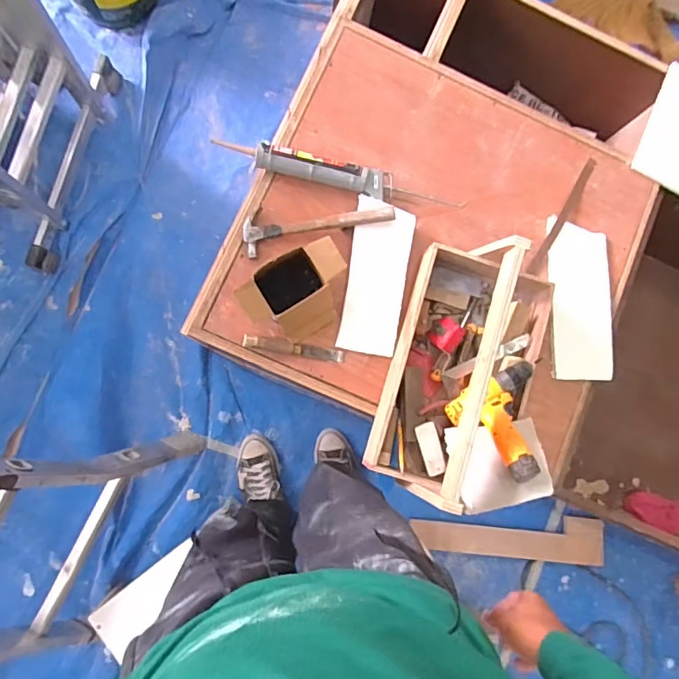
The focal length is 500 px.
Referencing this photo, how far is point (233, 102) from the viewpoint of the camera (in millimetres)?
1375

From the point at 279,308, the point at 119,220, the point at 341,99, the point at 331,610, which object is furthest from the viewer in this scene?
the point at 119,220

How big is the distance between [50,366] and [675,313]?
1687mm

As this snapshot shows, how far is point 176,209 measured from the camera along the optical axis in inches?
52.07

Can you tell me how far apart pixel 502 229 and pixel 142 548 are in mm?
1160

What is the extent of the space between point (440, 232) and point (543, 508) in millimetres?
830

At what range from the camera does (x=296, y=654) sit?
29.2 cm

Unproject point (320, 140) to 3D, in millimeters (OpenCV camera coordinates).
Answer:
(-41, -423, 1057)

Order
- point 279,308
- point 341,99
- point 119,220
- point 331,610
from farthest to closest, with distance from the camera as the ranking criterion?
point 119,220, point 341,99, point 279,308, point 331,610

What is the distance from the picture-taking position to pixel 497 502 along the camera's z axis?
925mm

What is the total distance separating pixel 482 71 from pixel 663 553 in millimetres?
1463

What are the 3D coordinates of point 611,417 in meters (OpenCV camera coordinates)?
(0.786, 0.224, 1.435)

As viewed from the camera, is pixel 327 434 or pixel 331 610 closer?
pixel 331 610

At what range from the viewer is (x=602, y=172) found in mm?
1134

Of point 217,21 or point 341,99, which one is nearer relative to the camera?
point 341,99

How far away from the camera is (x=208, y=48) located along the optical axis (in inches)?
53.30

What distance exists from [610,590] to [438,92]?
1388 mm

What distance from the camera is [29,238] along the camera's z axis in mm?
1252

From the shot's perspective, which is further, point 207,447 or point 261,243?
point 207,447

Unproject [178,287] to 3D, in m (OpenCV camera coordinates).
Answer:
(-0.440, -0.143, 1.358)

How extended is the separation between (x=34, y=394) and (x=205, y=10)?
111.2 centimetres

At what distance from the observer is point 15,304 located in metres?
1.269

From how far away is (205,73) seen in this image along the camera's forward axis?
4.456 feet
